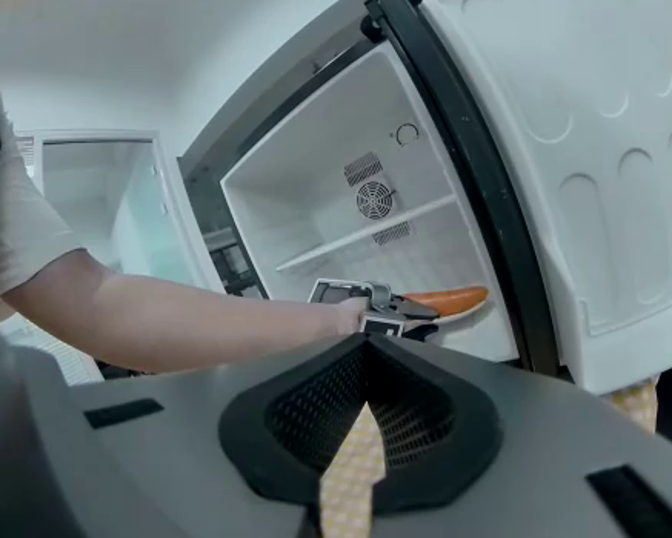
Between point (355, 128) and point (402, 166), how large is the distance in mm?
111

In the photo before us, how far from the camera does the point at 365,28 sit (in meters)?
0.151

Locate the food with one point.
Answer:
[454, 300]

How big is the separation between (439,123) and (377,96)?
0.490 feet

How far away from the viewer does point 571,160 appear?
0.342ft

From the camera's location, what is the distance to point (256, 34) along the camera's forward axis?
91.5cm

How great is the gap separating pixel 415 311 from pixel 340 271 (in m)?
0.259

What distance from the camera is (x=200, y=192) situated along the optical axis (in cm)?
354.8

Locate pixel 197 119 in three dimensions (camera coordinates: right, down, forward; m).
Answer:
(-1.028, -1.009, 1.349)

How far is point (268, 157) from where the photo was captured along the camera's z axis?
13.29 inches

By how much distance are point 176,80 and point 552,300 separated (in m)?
2.504

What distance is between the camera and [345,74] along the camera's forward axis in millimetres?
199

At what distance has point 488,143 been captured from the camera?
0.425 feet

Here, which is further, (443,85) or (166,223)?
(166,223)

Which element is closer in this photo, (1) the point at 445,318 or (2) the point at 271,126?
(2) the point at 271,126

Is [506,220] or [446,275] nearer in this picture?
[506,220]

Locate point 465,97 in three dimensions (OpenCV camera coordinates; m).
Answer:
(0.092, -0.123, 0.123)

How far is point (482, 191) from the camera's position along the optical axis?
0.146 meters
